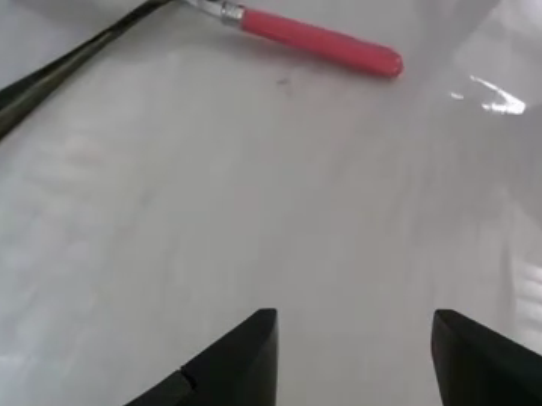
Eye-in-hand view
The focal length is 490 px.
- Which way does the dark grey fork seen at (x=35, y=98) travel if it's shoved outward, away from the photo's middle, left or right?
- left
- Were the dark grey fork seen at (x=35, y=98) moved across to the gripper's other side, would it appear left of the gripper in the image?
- no
